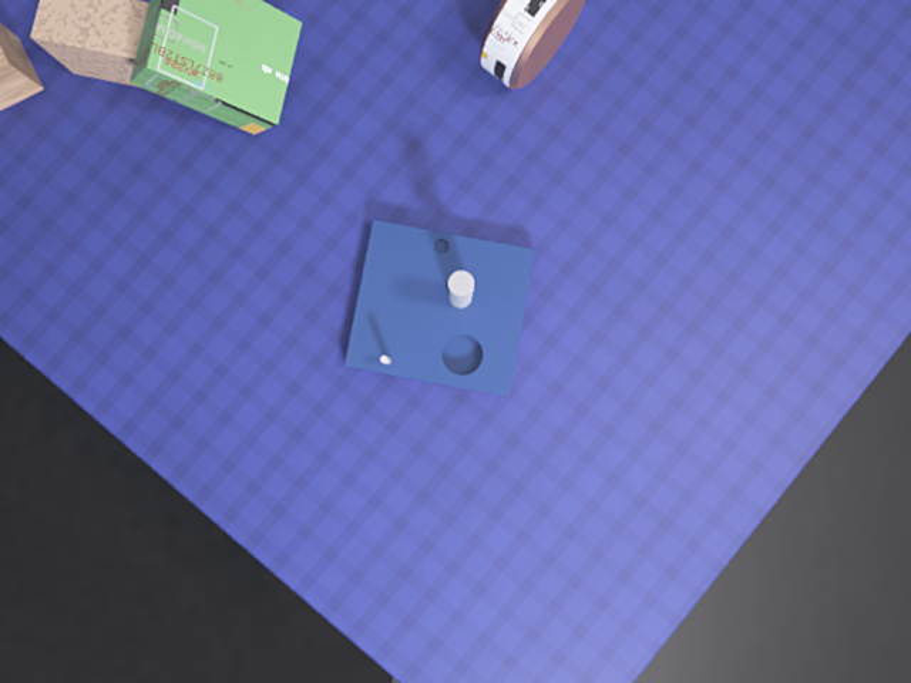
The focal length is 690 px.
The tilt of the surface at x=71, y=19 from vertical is 90 deg.
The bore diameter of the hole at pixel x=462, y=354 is 1.2 inches.
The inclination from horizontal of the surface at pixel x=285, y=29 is 39 deg.
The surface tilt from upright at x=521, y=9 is 68 deg.
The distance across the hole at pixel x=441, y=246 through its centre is 0.4 inches.
